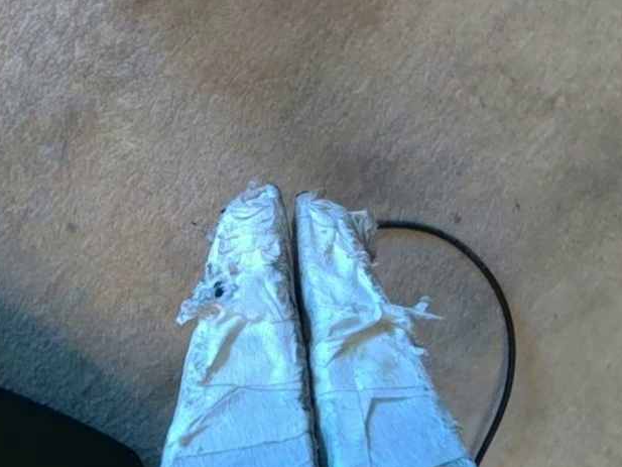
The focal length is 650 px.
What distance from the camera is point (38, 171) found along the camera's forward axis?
477 millimetres

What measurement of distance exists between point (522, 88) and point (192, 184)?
257mm

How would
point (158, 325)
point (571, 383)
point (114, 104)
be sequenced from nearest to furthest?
1. point (114, 104)
2. point (158, 325)
3. point (571, 383)

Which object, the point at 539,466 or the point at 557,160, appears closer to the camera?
the point at 557,160

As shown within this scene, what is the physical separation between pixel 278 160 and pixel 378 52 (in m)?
0.11

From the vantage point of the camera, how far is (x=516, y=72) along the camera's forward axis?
1.635 feet

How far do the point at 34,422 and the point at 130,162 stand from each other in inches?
7.96

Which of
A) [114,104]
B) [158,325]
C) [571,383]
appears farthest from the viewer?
[571,383]

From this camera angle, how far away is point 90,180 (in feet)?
1.59

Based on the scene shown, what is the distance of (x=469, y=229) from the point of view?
52.7 centimetres

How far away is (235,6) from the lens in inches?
18.25

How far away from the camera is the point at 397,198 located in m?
0.51

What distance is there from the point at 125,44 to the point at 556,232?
0.36m

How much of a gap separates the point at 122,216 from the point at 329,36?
206mm

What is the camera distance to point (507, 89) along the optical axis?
1.643 feet

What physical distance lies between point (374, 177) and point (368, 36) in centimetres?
10.3

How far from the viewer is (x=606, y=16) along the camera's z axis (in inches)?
19.55

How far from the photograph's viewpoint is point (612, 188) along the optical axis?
53.2 centimetres

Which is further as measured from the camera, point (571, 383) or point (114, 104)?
point (571, 383)

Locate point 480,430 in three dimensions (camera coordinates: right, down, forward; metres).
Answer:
(0.145, 0.172, 0.582)

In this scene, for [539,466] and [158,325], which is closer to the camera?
[158,325]

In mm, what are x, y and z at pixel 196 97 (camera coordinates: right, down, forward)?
(-87, -101, 476)

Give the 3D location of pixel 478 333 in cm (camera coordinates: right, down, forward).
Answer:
(13.5, 8.3, 55.1)
